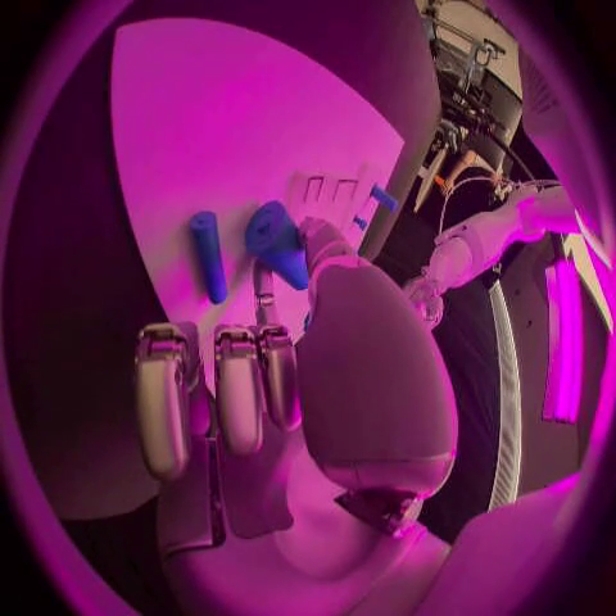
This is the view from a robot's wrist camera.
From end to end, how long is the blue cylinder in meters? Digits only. 0.050
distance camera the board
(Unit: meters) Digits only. 0.062
